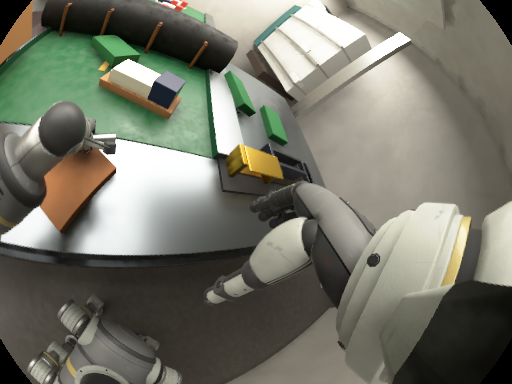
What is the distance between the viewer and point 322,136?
2218mm

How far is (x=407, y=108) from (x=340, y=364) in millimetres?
2546

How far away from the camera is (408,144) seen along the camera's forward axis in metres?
1.389

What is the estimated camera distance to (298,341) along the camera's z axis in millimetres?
1272

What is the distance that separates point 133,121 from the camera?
16.12 inches

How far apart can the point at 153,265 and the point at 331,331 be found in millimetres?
1779

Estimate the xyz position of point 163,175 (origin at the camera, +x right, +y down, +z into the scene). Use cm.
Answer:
(-24.8, -4.4, 43.2)

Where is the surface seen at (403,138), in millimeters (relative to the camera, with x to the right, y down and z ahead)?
(1638, -594, 1431)

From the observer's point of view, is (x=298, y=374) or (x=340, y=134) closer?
(x=298, y=374)

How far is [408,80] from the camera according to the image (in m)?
1.294

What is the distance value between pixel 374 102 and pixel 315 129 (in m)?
0.928

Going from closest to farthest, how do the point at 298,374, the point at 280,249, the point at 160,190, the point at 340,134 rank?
the point at 280,249 → the point at 160,190 → the point at 298,374 → the point at 340,134

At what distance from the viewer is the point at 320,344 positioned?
1.091 m

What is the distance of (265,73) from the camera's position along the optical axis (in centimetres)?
206.6

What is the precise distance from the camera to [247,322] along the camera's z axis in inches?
45.32

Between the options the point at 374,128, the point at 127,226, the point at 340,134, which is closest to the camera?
the point at 127,226

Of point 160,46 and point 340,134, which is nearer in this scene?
point 160,46

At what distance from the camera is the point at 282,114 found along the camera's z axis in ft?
4.193

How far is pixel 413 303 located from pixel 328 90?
1742mm

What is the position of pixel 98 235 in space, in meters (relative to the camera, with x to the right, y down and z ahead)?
(-0.328, 0.091, 0.259)

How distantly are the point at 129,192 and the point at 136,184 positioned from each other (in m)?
0.029

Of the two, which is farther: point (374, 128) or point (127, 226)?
point (374, 128)

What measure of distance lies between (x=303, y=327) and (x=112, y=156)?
6.955ft
